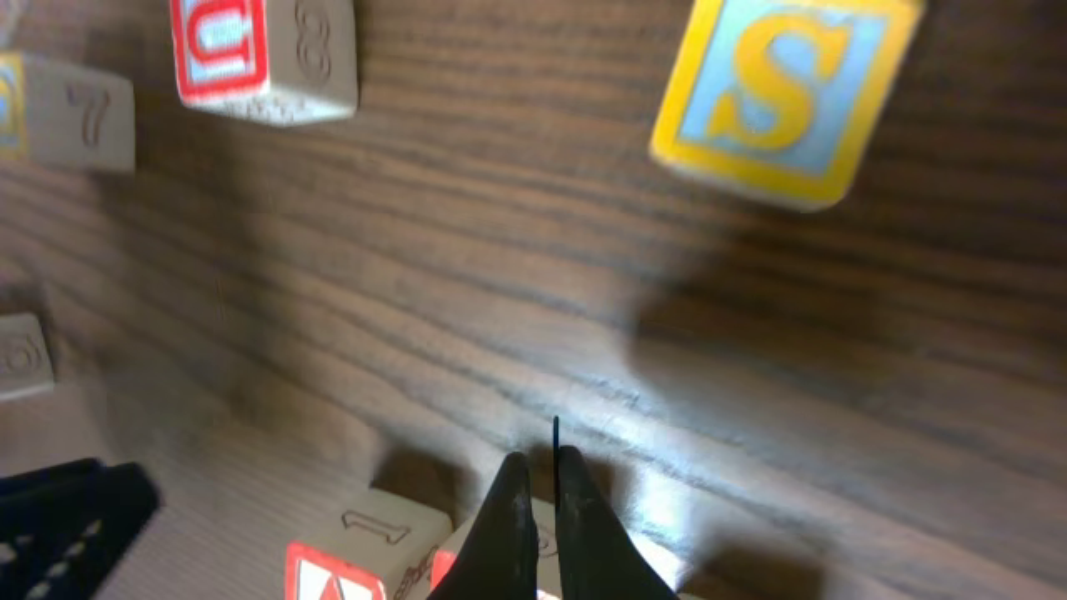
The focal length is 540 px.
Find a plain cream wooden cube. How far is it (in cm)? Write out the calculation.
Position in the image: (64, 100)
Edge pixels: (63, 165), (70, 65)
Size in the image = √((70 - 63)² + (165 - 65)²) = 100 px
Physical size ≈ 3.0 cm
Depth = focal length × physical size / size in the image = 540 × 3.0 / 100 = 16.2 cm
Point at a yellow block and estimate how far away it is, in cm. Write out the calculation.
Position in the image: (787, 65)
Edge pixels: (682, 47), (878, 112)
Size in the image = √((878 - 682)² + (112 - 47)²) = 206 px
Physical size ≈ 2.9 cm
Depth = focal length × physical size / size in the image = 540 × 2.9 / 206 = 7.6 cm
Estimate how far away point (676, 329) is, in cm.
11.9
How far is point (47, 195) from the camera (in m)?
0.204
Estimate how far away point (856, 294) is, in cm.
10.5
